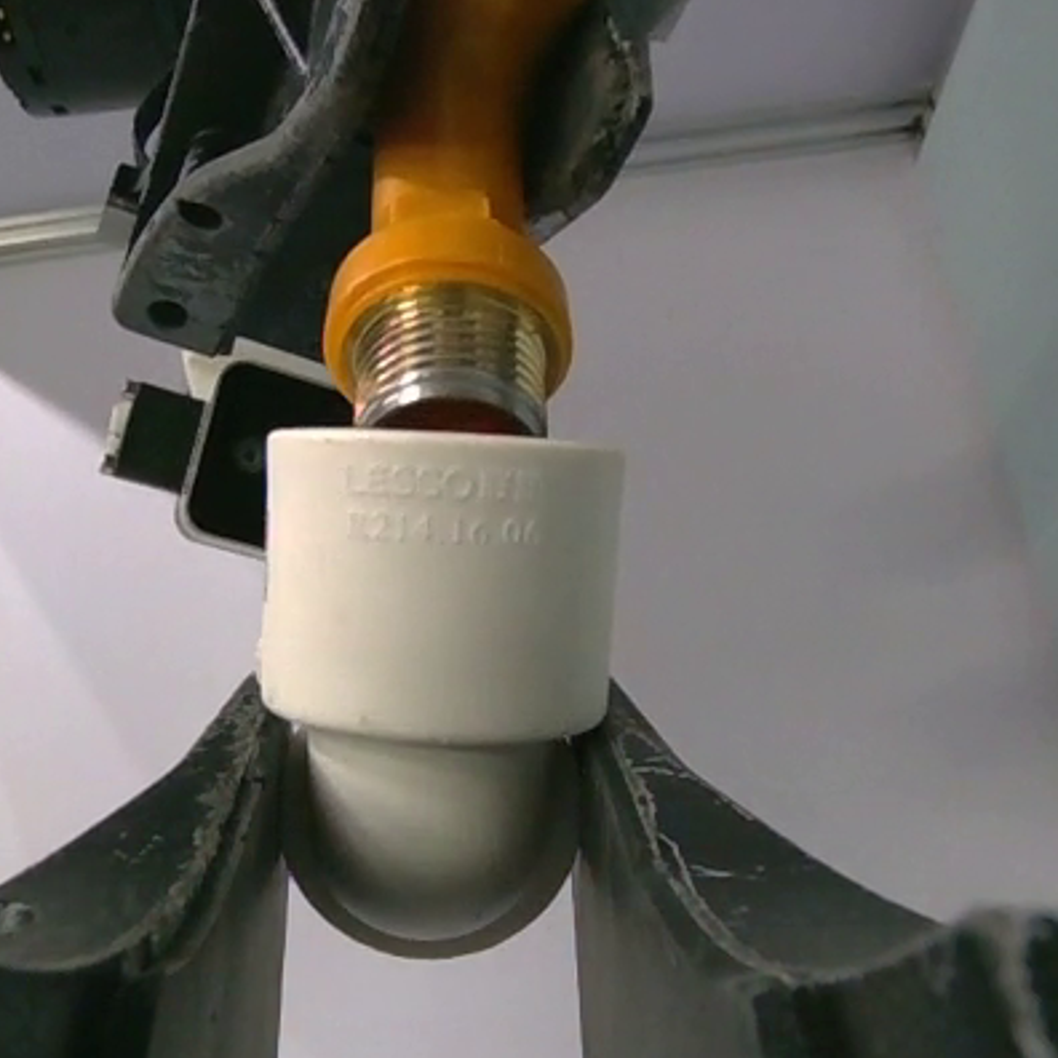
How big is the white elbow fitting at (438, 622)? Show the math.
Actual size ≈ 5.4 cm
Endpoints: (425, 955), (446, 435)
Apparent size = √((446 − 425)² + (955 − 435)²) = 520 px
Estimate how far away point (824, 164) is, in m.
0.959
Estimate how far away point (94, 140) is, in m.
0.946
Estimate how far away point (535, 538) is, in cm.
11.0
